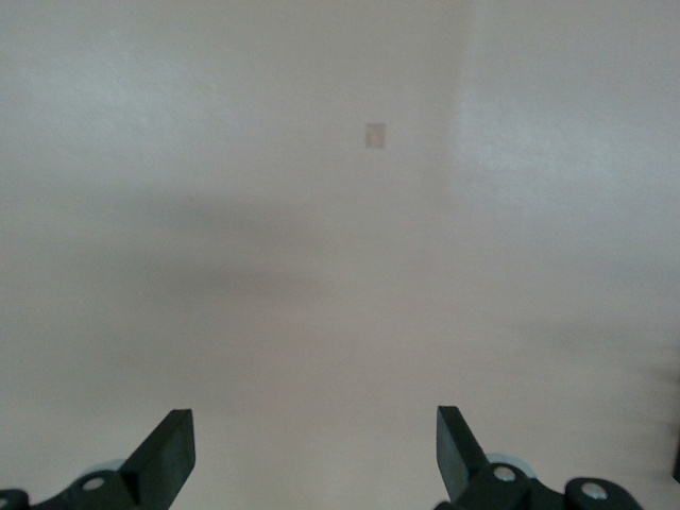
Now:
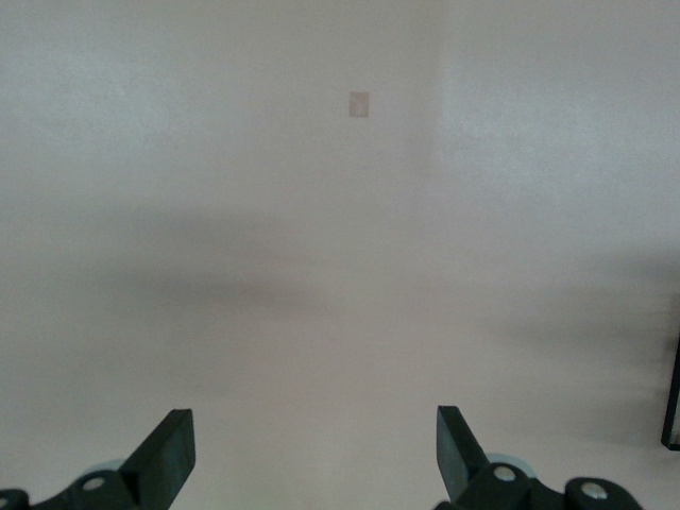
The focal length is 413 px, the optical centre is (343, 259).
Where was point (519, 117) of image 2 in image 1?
[535, 151]
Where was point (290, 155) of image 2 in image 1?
[306, 184]
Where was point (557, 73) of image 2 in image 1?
[574, 108]
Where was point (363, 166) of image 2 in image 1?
[378, 196]
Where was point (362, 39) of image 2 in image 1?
[380, 72]
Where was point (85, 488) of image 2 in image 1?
on the gripper
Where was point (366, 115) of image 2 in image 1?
[382, 146]
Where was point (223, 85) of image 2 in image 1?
[242, 115]
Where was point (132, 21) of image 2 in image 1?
[155, 52]
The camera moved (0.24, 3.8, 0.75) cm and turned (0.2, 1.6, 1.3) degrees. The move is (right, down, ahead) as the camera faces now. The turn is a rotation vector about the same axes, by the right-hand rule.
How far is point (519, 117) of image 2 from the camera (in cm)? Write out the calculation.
Same point in image 1: (535, 151)
Lens distortion: small
Corrected for the turn = (535, 151) rotated by (-0.2, -1.6, -1.3) degrees = (519, 150)
Shift in y = 150 - 117 = 33 px
Pixels from centre = 150 - 259 = -109 px
Depth = (focal length * move down - pixels from centre * move ahead) / shift = (413 * 3.8 - (-109) * 0.75) / 33 = (1569.4 - (-81.75)) / 33 = 1651.15 / 33 = 50.0 cm
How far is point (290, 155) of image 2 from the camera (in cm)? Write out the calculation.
Same point in image 1: (306, 184)
Lens distortion: small
Corrected for the turn = (306, 184) rotated by (-0.2, -1.6, -1.3) degrees = (293, 186)
Shift in y = 186 - 155 = 31 px
Pixels from centre = 186 - 259 = -73 px
Depth = (focal length * move down - pixels from centre * move ahead) / shift = (413 * 3.8 - (-73) * 0.75) / 31 = (1569.4 - (-54.75)) / 31 = 1624.15 / 31 = 52.4 cm
